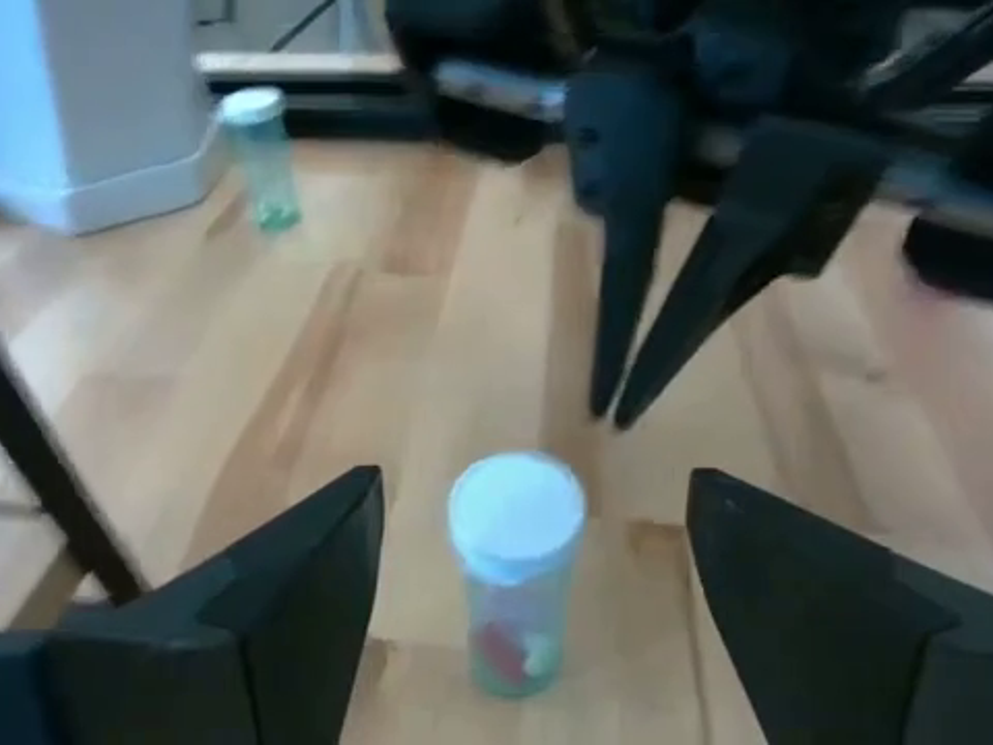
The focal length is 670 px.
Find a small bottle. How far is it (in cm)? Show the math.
Position in the image: (253, 106)
Opposite edges: (249, 90), (268, 231)
Span in the image = √((268 − 249)² + (231 − 90)²) = 142 px
True span ≈ 6.7 cm
Depth = focal length × true span ÷ span in the image = 670 × 6.7 ÷ 142 = 31.6 cm
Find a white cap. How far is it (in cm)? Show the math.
Position in the image: (516, 499)
Opposite edges: (449, 518), (584, 518)
Span in the image = 584 − 449 = 135 px
True span ≈ 2.6 cm
Depth = focal length × true span ÷ span in the image = 670 × 2.6 ÷ 135 = 12.9 cm
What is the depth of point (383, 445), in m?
0.226
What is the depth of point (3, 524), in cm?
14.8
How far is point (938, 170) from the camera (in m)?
0.156
